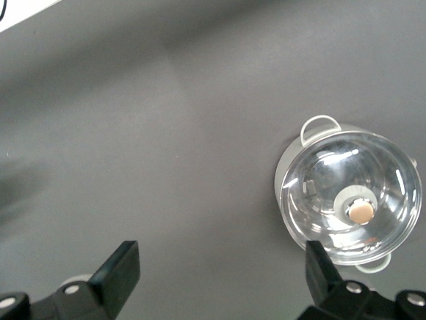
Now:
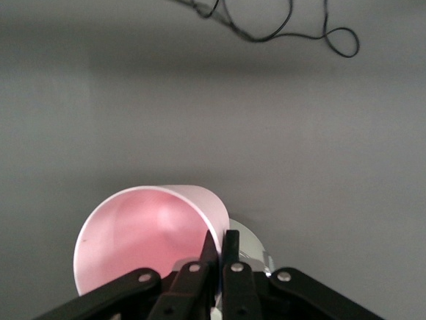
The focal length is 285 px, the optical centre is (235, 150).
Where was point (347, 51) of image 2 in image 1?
out of view
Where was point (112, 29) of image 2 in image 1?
[169, 6]
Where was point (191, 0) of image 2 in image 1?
out of view
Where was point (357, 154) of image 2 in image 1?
out of view
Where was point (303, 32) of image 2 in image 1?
out of view
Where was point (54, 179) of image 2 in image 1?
[170, 154]
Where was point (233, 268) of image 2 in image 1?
on the gripper
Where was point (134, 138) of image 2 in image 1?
[222, 91]
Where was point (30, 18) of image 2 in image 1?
[104, 28]
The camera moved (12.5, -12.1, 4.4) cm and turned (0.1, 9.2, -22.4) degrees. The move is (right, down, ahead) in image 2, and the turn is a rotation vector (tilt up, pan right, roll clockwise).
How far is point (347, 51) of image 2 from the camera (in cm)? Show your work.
In image 1: out of view, so can't triangulate
Estimated depth ≈ 54.8 cm
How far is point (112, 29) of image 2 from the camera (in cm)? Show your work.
In image 1: (169, 6)
Lens distortion: small
Corrected for the turn = (169, 6) rotated by (-0.1, -9.2, 22.4) degrees = (183, -22)
Disparity in x = 183 - 112 = 71 px
Pixels from centre = 183 - 235 = -52 px
Depth = (focal length * move right - pixels from centre * move ahead) / disparity = (285 * 12.5 - (-52) * 4.4) / 71 = (3562.5 - (-228.8)) / 71 = 3791.3 / 71 = 53.4 cm
